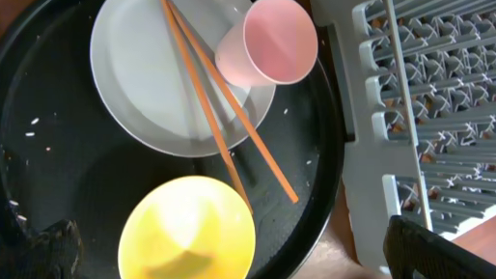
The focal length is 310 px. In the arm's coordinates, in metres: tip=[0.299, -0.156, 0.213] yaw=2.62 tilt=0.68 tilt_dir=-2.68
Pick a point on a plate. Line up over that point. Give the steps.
Plate: pixel (137, 74)
Going straight down, the gripper lands at: (139, 178)
Gap right in the picture ≈ -0.006 m
Gap up in the picture ≈ 0.099 m
Picture right, in the arm's axes = (cos(yaw), sin(yaw)) = (cos(2.62), sin(2.62)) = (-0.867, 0.498)
Picture up, in the arm's axes = (-sin(yaw), cos(yaw)) = (-0.498, -0.867)
Move = gap right × picture right + gap up × picture up = -0.006 × (-0.867, 0.498) + 0.099 × (-0.498, -0.867) = (-0.044, -0.089) m
Goal = tip + move = (0.299, -0.156) + (-0.044, -0.089) = (0.255, -0.245) m
Length of the move = √((-0.044)² + (-0.089)²) = 0.099 m
Lined up before moving (within 0.02 m)? 0.099 ≥ 0.02, so no
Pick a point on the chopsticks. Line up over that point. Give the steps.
Chopsticks: pixel (203, 94)
Going straight down, the gripper lands at: (139, 178)
Gap right in the picture ≈ 0.055 m
Gap up in the picture ≈ 0.082 m
Picture right, in the arm's axes = (cos(yaw), sin(yaw)) = (cos(2.62), sin(2.62)) = (-0.867, 0.498)
Picture up, in the arm's axes = (-sin(yaw), cos(yaw)) = (-0.498, -0.867)
Move = gap right × picture right + gap up × picture up = 0.055 × (-0.867, 0.498) + 0.082 × (-0.498, -0.867) = (-0.089, -0.044) m
Goal = tip + move = (0.299, -0.156) + (-0.089, -0.044) = (0.210, -0.200) m
Length of the move = √((-0.089)² + (-0.044)²) = 0.099 m
Lined up before moving (within 0.02 m)? 0.099 ≥ 0.02, so no
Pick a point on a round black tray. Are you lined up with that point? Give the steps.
Round black tray: pixel (52, 171)
Going straight down, the gripper lands at: (139, 178)
Gap right in the picture ≈ -0.073 m
Gap up in the picture ≈ 0.007 m
Picture right, in the arm's axes = (cos(yaw), sin(yaw)) = (cos(2.62), sin(2.62)) = (-0.867, 0.498)
Picture up, in the arm's axes = (-sin(yaw), cos(yaw)) = (-0.498, -0.867)
Move = gap right × picture right + gap up × picture up = -0.073 × (-0.867, 0.498) + 0.007 × (-0.498, -0.867) = (0.060, -0.042) m
Goal = tip + move = (0.299, -0.156) + (0.060, -0.042) = (0.359, -0.198) m
Length of the move = √(0.060² + (-0.042)²) = 0.073 m
Lined up (within 0.02 m)? 0.073 ≥ 0.02, so no
